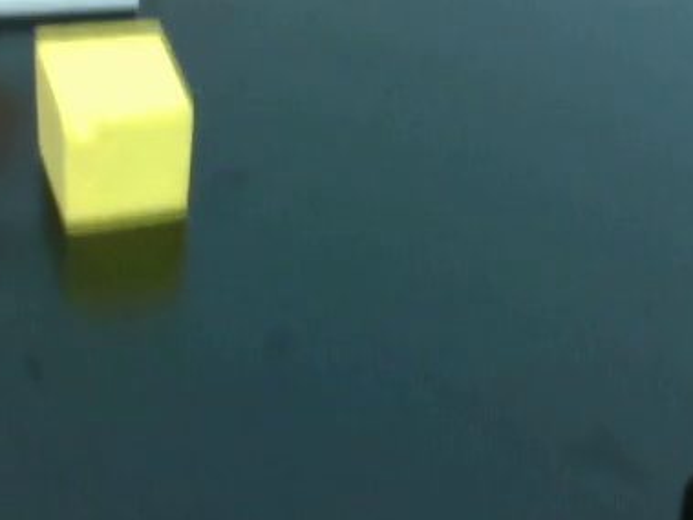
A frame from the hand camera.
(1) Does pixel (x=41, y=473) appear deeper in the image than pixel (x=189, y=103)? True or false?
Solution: False.
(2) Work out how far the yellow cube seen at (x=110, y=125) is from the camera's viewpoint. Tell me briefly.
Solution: Looking through the camera, the yellow cube seen at (x=110, y=125) is about 29.6cm away.
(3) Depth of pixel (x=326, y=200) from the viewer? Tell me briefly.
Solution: Pixel (x=326, y=200) is at a depth of 34.5cm.
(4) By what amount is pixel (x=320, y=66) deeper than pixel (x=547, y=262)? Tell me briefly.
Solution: From the camera, pixel (x=320, y=66) is more distant than pixel (x=547, y=262) by 5.5cm.
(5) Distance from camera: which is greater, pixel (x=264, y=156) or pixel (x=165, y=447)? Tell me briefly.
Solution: Out of pixel (x=264, y=156) and pixel (x=165, y=447), the one further from the camera is pixel (x=264, y=156).
